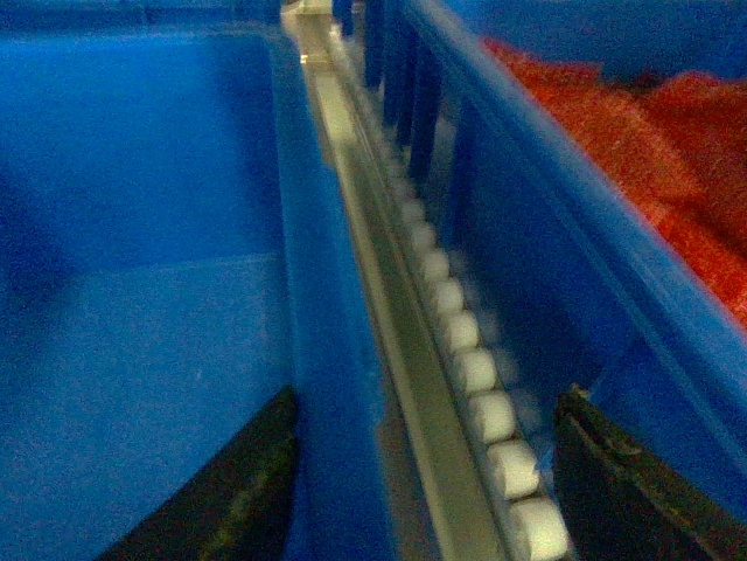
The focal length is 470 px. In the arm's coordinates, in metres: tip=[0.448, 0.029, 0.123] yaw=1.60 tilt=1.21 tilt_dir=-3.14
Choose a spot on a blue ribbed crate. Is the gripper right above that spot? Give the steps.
Blue ribbed crate: pixel (180, 283)
Where the gripper would land: (379, 546)
Error right in the picture ≈ -0.143 m
Error up in the picture ≈ 0.161 m
Picture right, in the arm's axes = (cos(yaw), sin(yaw)) = (cos(1.60), sin(1.60)) = (-0.029, 1.000)
Picture up, in the arm's axes = (-sin(yaw), cos(yaw)) = (-1.000, -0.029)
Move = error right * picture right + error up * picture up = -0.143 * (-0.029, 1.000) + 0.161 * (-1.000, -0.029) = (-0.157, -0.148) m
Target = tip + move = (0.448, 0.029) + (-0.157, -0.148) = (0.291, -0.119) m
Length of the move = sqrt((-0.157)^2 + (-0.148)^2) = 0.216 m
Lined up (within 0.02 m)? 0.216 >= 0.02, so no
